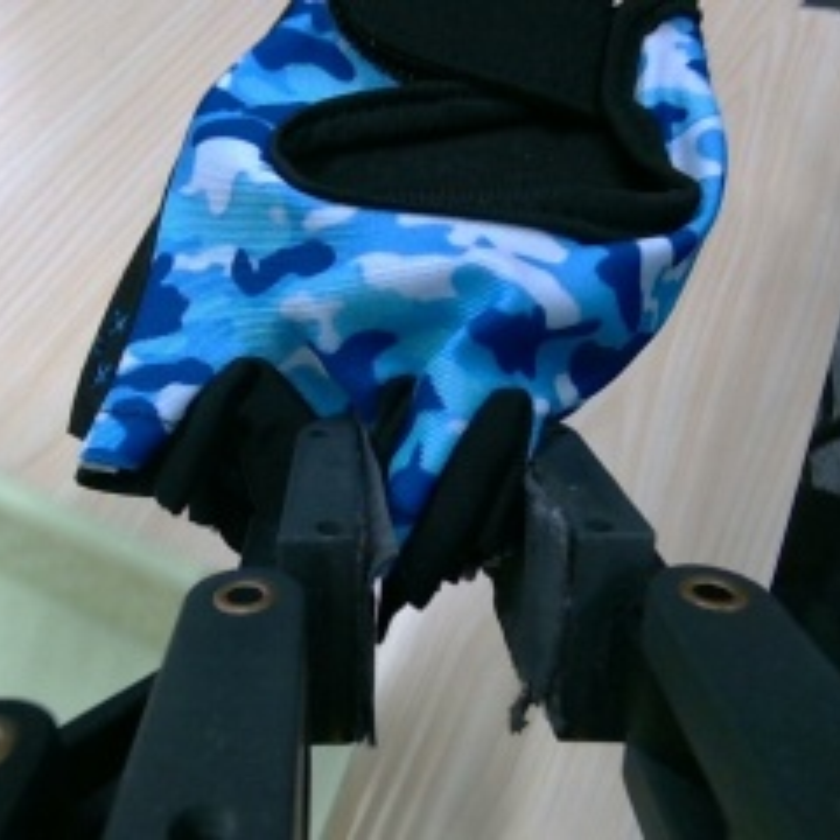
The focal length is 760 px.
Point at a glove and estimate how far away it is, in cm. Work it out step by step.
Pixel: (439, 204)
Edges: (182, 151), (637, 352)
Size in the image = √((637 − 182)² + (352 − 151)²) = 497 px
Real size ≈ 6.2 cm
Depth = focal length × real size ÷ size in the image = 760 × 6.2 ÷ 497 = 9.5 cm
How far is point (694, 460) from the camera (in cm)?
25.2
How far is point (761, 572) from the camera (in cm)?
22.8
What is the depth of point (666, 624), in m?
0.064
